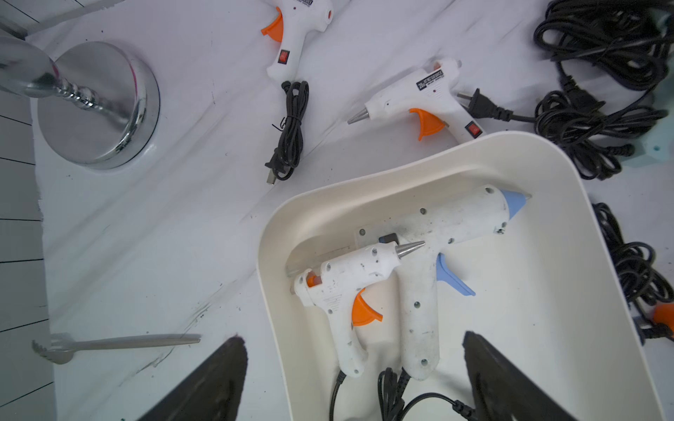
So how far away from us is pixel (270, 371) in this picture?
259 mm
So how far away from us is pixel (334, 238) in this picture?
260 mm
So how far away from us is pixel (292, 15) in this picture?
266 mm
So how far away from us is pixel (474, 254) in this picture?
244 mm
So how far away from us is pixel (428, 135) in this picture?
256 mm
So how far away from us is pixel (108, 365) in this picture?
279 mm
